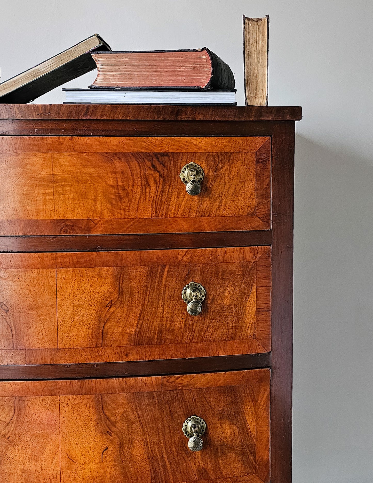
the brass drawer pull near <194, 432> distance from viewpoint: 1.13 m
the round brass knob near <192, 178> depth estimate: 1.11 m
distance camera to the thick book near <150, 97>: 1.10 m
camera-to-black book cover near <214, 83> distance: 1.10 m
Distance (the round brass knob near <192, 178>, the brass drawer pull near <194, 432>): 0.42 m
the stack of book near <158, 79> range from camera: 1.11 m
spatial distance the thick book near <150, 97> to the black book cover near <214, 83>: 0.10 m
